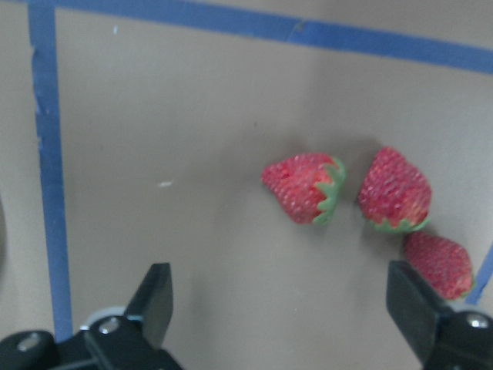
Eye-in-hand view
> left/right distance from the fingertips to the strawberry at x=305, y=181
1.0 cm right
